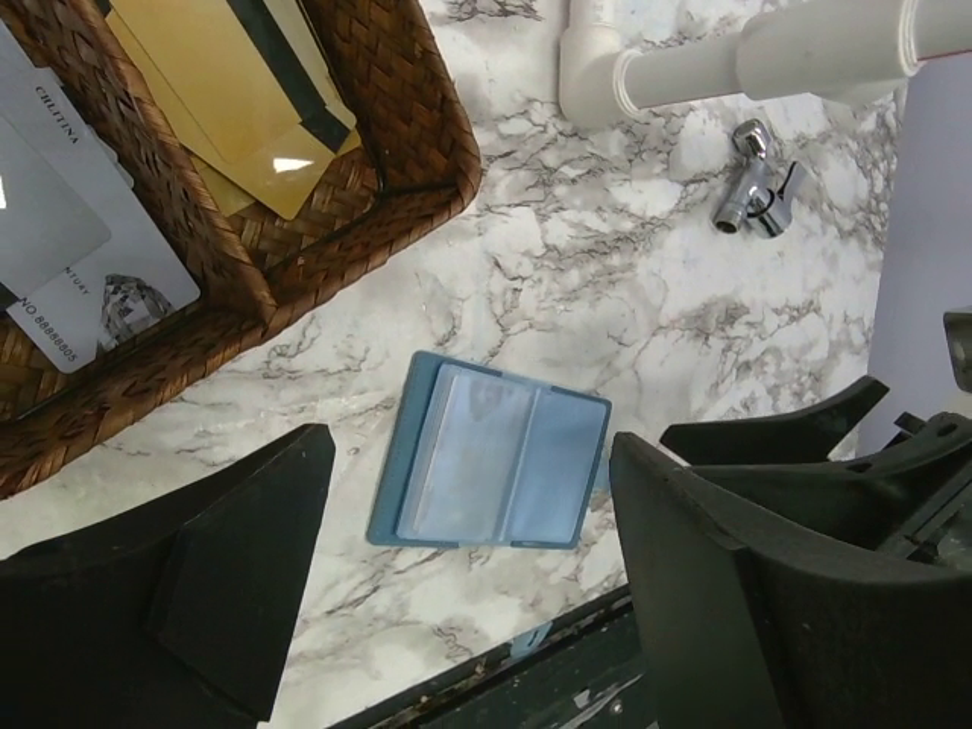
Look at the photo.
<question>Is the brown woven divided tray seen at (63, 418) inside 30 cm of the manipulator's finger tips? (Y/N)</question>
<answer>Y</answer>
